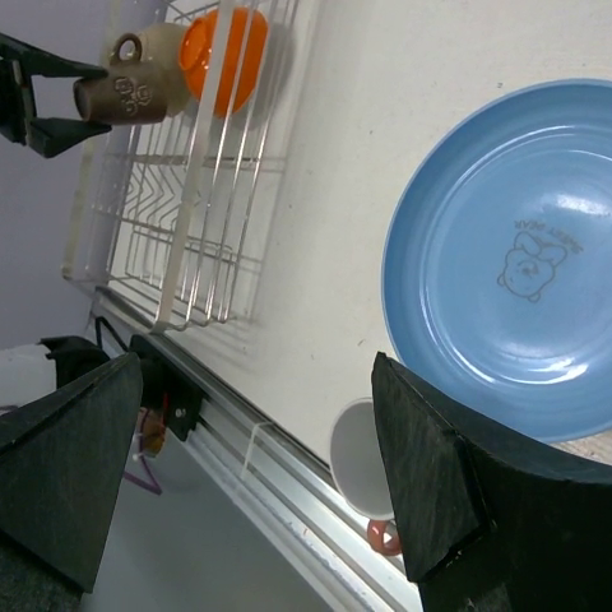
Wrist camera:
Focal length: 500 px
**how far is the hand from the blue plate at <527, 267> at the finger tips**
roughly 8.6 in

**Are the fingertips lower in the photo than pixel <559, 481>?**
no

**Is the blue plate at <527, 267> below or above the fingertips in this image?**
above

